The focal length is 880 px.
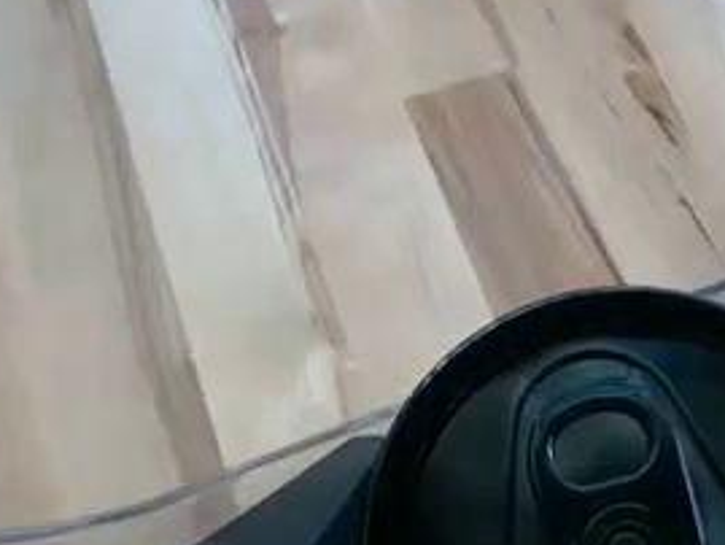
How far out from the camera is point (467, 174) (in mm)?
287

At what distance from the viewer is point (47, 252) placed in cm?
28.8

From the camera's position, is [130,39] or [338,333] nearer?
[338,333]

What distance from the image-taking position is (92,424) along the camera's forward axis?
265 millimetres

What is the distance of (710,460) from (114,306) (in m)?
0.22

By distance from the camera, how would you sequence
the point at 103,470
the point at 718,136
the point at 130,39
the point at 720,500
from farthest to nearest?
1. the point at 130,39
2. the point at 718,136
3. the point at 103,470
4. the point at 720,500

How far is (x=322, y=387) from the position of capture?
0.26 metres

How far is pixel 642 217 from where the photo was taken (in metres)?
0.28

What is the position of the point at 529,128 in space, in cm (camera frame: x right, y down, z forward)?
(5.7, -4.8, 29.2)

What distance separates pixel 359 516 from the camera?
0.289ft

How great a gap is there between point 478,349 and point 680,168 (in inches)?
8.55

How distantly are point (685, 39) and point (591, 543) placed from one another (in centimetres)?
26.4

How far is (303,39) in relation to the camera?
1.026ft

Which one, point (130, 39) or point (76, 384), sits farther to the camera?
point (130, 39)

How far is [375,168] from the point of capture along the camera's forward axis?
291mm

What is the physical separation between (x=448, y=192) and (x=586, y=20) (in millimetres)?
85

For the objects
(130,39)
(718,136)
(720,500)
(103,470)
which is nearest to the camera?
(720,500)

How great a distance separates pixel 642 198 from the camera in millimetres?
279

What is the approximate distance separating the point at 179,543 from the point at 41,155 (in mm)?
132

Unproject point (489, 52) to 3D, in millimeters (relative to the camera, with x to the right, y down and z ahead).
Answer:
(45, -76, 306)

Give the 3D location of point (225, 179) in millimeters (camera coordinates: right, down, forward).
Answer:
(-42, -29, 294)

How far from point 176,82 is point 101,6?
0.134 ft

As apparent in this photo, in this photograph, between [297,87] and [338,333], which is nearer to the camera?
[338,333]
